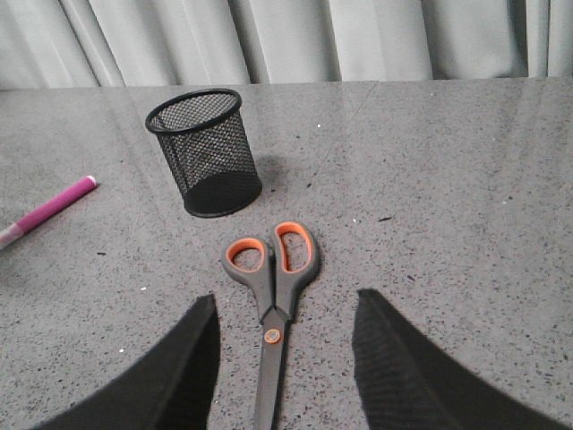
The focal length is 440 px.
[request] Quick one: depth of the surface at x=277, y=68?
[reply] Roughly 67.5 centimeters
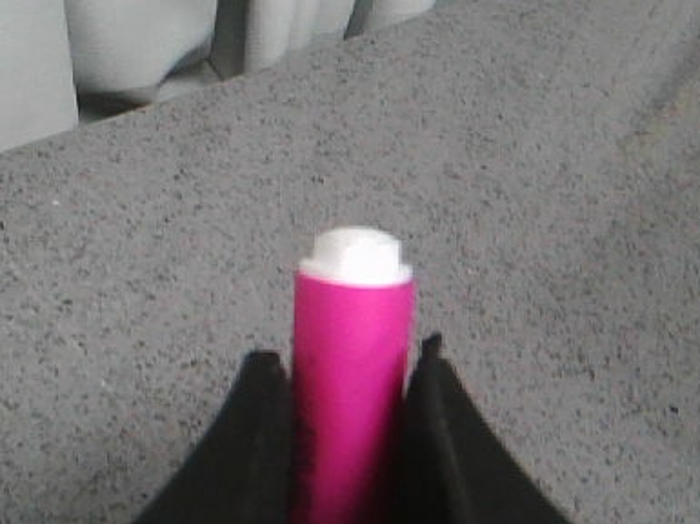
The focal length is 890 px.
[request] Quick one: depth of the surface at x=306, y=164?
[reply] Roughly 41.1 centimeters
